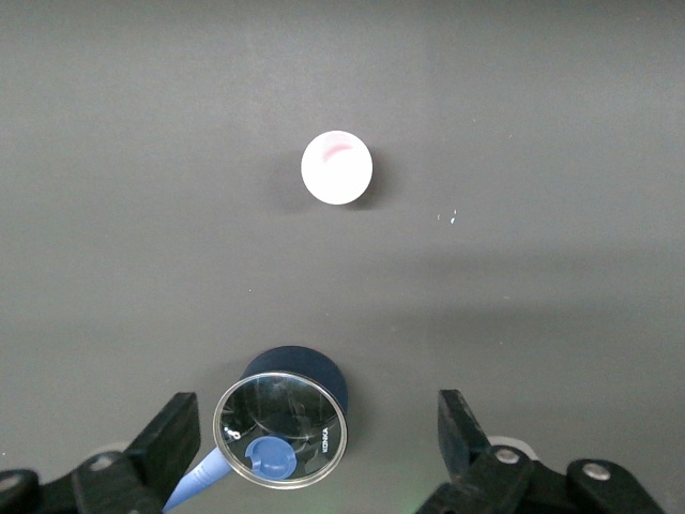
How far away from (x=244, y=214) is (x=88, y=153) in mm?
219

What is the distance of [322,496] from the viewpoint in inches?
25.55

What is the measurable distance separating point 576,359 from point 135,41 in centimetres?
70.0

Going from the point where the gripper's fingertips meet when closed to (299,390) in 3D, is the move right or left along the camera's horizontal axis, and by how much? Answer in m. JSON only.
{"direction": "left", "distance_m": 0.049}

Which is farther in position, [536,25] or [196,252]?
[196,252]

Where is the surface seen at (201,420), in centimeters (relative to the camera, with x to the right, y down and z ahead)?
(-22.0, 24.2, 62.9)

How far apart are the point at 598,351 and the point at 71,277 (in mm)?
741

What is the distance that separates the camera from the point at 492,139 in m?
0.50

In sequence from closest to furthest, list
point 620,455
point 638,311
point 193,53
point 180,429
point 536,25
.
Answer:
point 180,429 < point 536,25 < point 193,53 < point 638,311 < point 620,455

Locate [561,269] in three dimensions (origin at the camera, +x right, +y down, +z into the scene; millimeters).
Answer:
(278, 10, 532)

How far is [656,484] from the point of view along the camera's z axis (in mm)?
601

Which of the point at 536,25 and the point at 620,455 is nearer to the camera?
the point at 536,25

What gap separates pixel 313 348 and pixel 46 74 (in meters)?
0.49

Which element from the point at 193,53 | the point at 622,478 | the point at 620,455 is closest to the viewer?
the point at 622,478

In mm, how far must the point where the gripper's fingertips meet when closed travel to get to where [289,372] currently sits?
352

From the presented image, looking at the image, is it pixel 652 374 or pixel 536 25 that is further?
pixel 652 374

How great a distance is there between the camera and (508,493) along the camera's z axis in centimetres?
9.2

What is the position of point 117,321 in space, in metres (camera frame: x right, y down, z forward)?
(-0.332, 0.087, 0.597)

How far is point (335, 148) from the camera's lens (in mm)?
470

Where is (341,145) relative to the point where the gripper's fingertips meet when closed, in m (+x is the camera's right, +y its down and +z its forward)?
(0.006, -0.193, 0.301)

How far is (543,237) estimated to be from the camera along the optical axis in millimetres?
524

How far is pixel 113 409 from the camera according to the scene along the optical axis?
0.64m

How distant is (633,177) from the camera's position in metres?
0.50

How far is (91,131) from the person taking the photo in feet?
1.74

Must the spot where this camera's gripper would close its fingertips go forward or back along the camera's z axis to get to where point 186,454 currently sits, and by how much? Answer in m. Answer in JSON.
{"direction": "back", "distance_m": 0.023}

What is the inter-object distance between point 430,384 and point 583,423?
226mm

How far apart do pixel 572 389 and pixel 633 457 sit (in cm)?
14.6
